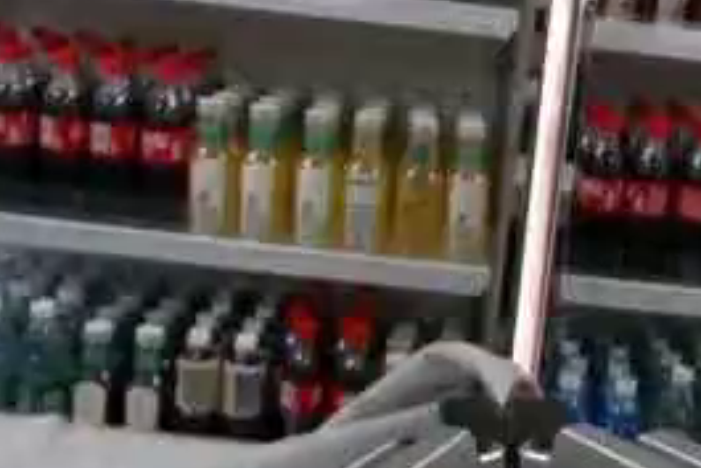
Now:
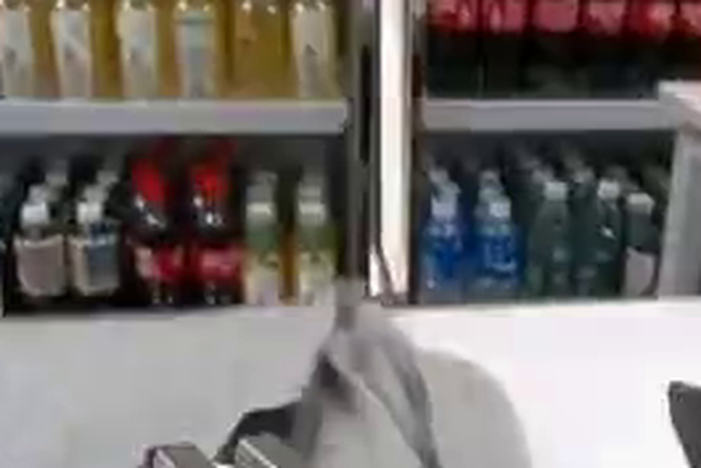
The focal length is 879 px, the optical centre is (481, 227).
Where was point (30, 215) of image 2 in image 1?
[194, 338]
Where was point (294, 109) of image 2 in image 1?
[441, 270]
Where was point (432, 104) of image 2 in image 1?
[571, 277]
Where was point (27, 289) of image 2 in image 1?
[181, 405]
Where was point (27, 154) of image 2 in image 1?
[200, 284]
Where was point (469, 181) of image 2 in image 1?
[599, 356]
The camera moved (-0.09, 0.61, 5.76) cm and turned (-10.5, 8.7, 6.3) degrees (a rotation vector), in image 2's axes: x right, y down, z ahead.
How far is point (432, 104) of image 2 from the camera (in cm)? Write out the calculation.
Match in image 1: (571, 277)
Lens distortion: small
Corrected for the turn = (571, 277) rotated by (10.5, -8.7, -6.3) degrees = (433, 113)
Shift in y = 113 − 104 = 9 px, too small to triangulate
Estimated depth ≈ 114.8 cm
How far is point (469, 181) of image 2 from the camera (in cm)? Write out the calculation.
Match in image 1: (599, 356)
Lens distortion: small
Corrected for the turn = (599, 356) rotated by (10.5, -8.7, -6.3) degrees = (469, 187)
Shift in y = 187 − 181 = 6 px, too small to triangulate
Estimated depth ≈ 136.2 cm
